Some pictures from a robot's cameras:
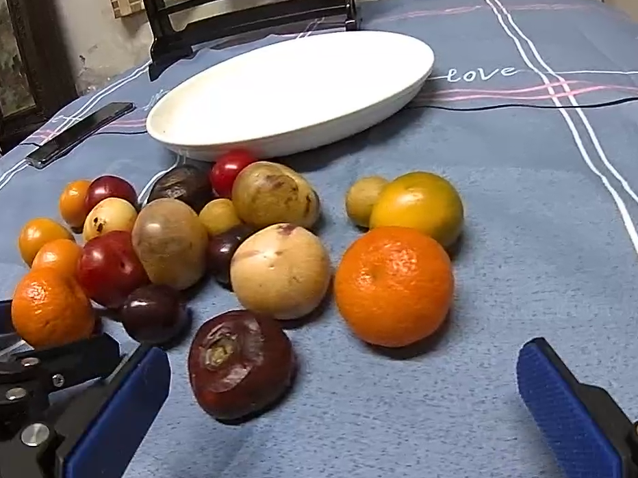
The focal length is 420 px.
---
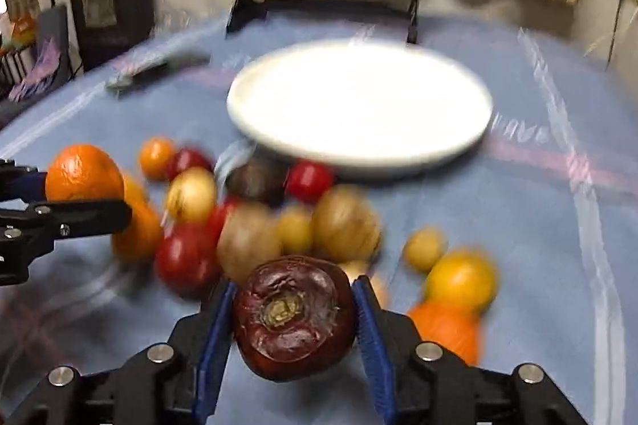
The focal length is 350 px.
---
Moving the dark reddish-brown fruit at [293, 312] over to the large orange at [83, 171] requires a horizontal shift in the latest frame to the left.
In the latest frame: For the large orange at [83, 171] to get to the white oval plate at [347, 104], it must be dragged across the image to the right.
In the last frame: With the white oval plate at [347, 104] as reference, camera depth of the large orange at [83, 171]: closer.
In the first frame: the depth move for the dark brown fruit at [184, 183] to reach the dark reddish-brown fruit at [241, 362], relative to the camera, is closer
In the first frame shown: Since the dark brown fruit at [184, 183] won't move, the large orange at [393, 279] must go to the left in the image to meet it.
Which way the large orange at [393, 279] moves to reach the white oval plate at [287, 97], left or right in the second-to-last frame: left.
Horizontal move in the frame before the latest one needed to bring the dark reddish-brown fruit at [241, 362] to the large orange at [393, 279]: right.
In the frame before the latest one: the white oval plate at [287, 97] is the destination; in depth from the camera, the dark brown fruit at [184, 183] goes farther
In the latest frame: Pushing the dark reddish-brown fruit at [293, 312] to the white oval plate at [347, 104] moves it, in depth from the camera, farther
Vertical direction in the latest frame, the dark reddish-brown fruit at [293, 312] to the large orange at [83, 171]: up.
